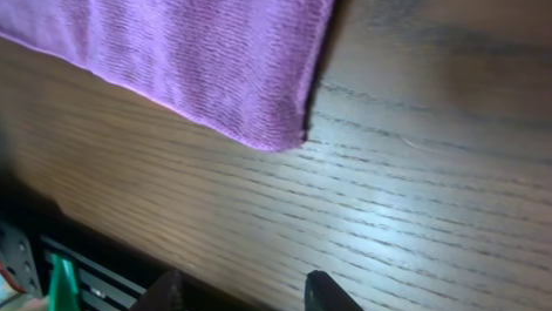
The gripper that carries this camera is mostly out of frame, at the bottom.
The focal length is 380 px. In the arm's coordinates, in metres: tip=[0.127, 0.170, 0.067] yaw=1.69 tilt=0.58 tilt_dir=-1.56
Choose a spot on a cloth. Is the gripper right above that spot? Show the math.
Cloth: pixel (193, 26)
Where the gripper would land: (347, 183)
Error right in the image ≈ -0.074 m
Error up in the image ≈ 0.061 m
Image right, in the arm's axes = (cos(yaw), sin(yaw)) = (cos(1.69), sin(1.69)) = (-0.119, 0.993)
Image up, in the arm's axes = (-sin(yaw), cos(yaw)) = (-0.993, -0.119)
Move = error right × image right + error up × image up = -0.074 × (-0.119, 0.993) + 0.061 × (-0.993, -0.119) = (-0.052, -0.081) m
Goal = tip + move = (0.127, 0.170) + (-0.052, -0.081) = (0.075, 0.089) m
Length of the move = √((-0.052)² + (-0.081)²) = 0.096 m
Lined up (within 0.02 m)? 0.096 ≥ 0.02, so no
